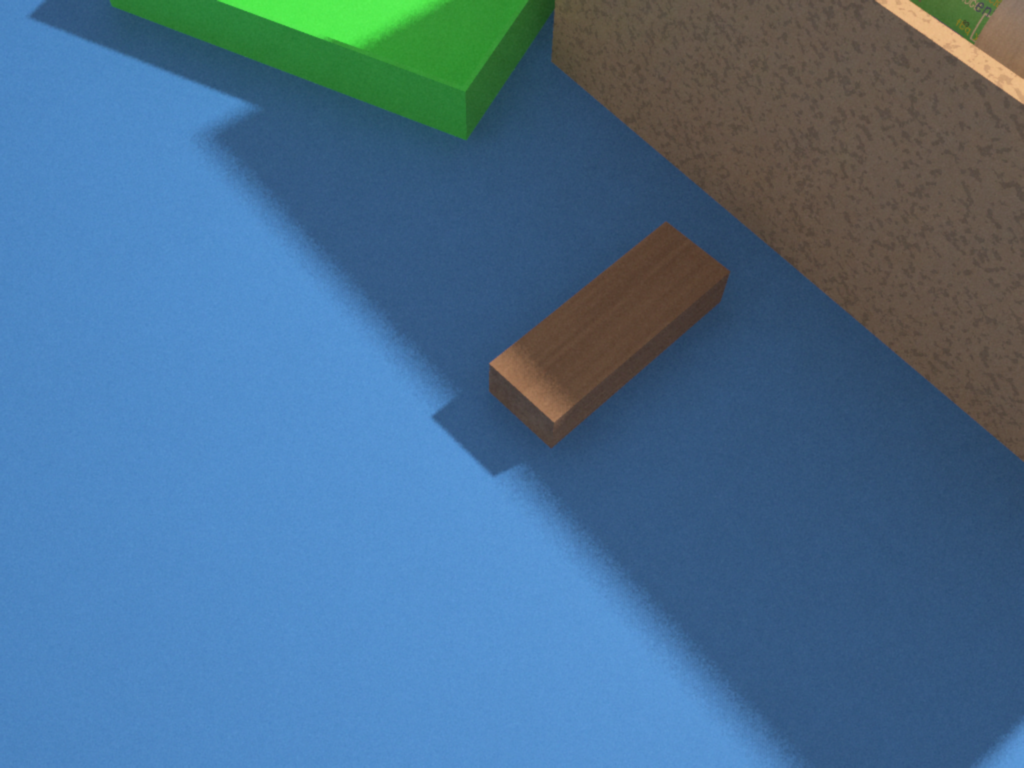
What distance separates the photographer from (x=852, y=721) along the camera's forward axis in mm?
330

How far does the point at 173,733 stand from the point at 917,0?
0.390 metres

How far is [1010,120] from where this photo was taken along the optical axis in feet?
0.985

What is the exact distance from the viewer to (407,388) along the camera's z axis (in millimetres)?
385

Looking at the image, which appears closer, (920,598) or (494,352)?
(920,598)

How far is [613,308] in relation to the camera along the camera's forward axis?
1.247ft

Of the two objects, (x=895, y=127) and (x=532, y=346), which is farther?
(x=532, y=346)

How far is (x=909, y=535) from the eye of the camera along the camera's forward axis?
0.361 metres

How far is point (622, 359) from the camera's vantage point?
1.214 ft

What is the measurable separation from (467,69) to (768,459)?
0.207 meters

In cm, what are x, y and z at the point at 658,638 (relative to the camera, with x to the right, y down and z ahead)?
(4.6, 7.9, 34.2)

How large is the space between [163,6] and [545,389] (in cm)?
24.5

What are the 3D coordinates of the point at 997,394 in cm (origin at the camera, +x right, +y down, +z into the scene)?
(16.2, 0.4, 36.6)

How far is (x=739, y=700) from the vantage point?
333mm

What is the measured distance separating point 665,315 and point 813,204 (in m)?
0.066

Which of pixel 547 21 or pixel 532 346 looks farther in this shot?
pixel 547 21

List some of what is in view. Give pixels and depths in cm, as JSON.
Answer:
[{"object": "block", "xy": [607, 333], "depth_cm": 37.5}]

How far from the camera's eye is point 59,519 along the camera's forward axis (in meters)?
0.358
